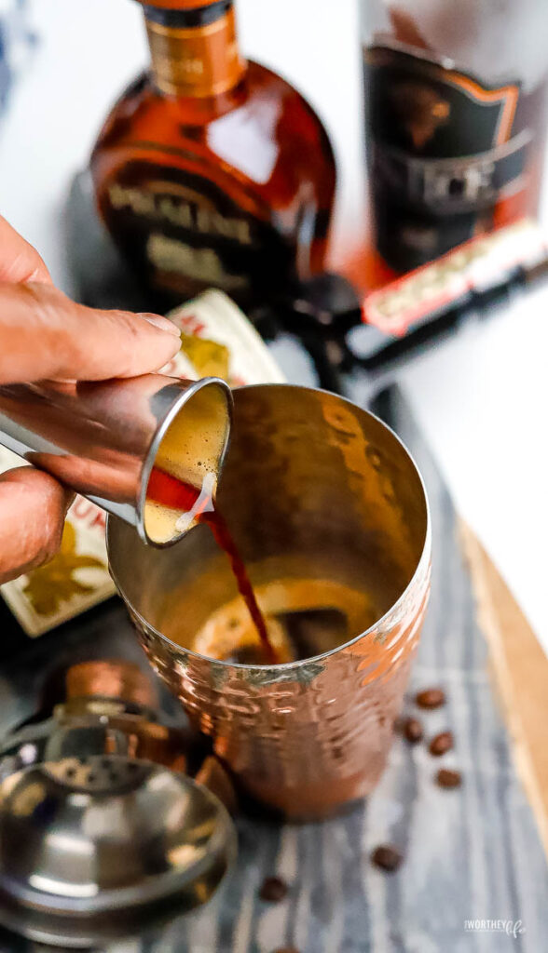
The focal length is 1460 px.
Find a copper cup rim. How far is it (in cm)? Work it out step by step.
Location: (355, 638)
Edges: (174, 652), (418, 467)
Size in the image = √((418 - 174)² + (652 - 467)²) = 306 px
Physical size ≈ 8.3 cm
Distance from the camera = focal length · physical size / size in the image = 1460 · 8.3 / 306 = 39.6 cm
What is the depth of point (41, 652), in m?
0.540
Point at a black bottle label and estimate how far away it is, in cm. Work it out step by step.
Location: (438, 153)
Edges: (436, 63), (438, 255)
Size in the image = √((438 - 436)² + (255 - 63)²) = 192 px
Physical size ≈ 6.9 cm
Distance from the camera = focal length · physical size / size in the image = 1460 · 6.9 / 192 = 52.5 cm
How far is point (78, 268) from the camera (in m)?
0.585
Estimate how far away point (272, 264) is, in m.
0.550
